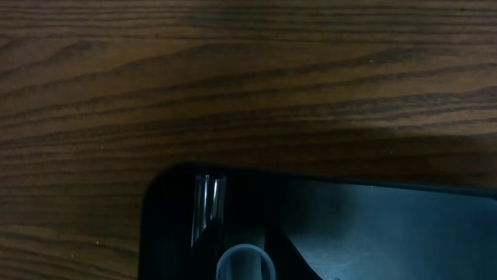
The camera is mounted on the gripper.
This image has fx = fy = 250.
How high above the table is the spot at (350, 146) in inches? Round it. 0
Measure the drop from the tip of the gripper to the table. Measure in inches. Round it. 2
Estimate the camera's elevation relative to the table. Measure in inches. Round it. 6
